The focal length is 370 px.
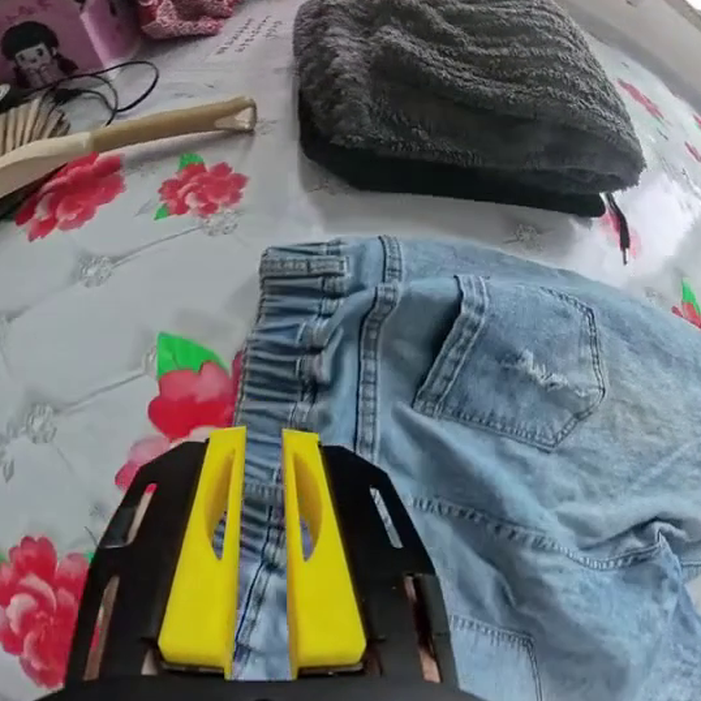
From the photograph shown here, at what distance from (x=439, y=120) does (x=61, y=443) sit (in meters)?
0.417

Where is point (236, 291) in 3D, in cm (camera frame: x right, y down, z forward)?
(-8.9, -5.0, 28.6)

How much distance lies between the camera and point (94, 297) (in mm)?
269

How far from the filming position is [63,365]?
24.3 cm

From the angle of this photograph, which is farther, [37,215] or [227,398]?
[37,215]

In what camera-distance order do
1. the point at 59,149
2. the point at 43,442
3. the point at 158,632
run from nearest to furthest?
the point at 158,632 → the point at 43,442 → the point at 59,149

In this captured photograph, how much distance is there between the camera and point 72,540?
19.5cm

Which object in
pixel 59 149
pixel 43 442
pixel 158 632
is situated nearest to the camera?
pixel 158 632

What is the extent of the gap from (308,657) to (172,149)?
1.454ft

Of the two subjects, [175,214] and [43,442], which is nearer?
[43,442]

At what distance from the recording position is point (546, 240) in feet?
1.216

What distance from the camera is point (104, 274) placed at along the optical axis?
10.98 inches

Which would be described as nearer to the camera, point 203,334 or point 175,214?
point 203,334

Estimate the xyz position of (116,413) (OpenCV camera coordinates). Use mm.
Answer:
(-175, 42, 236)

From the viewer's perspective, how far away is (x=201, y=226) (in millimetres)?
308

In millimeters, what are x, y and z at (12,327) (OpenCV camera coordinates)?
(-308, -40, 248)

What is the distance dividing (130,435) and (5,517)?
0.472 feet

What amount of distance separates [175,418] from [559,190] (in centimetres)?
44.3

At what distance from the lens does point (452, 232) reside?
1.135 feet

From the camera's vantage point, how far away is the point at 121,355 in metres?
0.254

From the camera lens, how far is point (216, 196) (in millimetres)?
324

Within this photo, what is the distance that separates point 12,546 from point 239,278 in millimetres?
299

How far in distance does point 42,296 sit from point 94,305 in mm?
66
